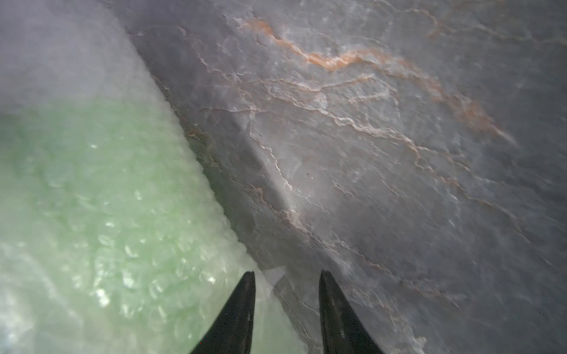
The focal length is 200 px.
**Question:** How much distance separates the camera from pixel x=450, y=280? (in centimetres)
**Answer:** 11.1 centimetres

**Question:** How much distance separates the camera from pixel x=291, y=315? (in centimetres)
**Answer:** 13.4 centimetres

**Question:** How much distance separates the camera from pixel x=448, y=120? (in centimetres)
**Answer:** 11.1 centimetres

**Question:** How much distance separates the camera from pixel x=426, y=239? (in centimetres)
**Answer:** 11.4 centimetres

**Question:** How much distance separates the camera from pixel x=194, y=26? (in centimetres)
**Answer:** 15.4 centimetres

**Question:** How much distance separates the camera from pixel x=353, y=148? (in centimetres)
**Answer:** 12.4 centimetres

